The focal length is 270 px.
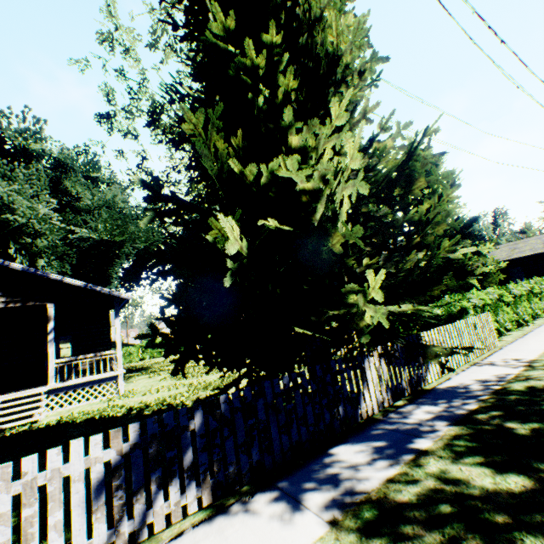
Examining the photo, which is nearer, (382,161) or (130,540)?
(130,540)

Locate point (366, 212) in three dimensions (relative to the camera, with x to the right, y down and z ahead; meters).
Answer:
(1.61, -1.00, 4.62)

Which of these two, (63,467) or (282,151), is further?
(282,151)

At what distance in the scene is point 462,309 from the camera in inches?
374

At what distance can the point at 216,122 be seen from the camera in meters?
4.28

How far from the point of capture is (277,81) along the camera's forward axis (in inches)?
208

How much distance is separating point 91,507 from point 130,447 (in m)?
1.71

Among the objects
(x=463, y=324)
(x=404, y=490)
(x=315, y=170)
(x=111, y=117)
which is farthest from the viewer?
(x=111, y=117)

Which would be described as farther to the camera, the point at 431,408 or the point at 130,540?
the point at 431,408

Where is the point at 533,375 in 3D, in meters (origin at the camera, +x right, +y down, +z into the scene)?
(5.94, 2.35, 6.18)

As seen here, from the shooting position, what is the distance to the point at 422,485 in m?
3.16

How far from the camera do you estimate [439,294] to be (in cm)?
408

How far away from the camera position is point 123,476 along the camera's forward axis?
3.10 meters

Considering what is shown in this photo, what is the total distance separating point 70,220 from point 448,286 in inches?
1495

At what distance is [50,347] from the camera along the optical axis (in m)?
11.5

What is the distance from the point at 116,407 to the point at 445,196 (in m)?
12.1

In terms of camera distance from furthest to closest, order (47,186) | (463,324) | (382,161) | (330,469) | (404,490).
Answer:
(47,186) → (463,324) → (382,161) → (330,469) → (404,490)

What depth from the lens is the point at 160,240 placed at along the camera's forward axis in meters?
43.2

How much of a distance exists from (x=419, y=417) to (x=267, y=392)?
2931 mm

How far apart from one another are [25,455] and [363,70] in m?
11.7

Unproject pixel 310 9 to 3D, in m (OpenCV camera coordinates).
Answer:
(0.78, -5.28, 5.48)

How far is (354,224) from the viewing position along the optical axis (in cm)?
472

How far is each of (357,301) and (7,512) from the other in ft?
14.8
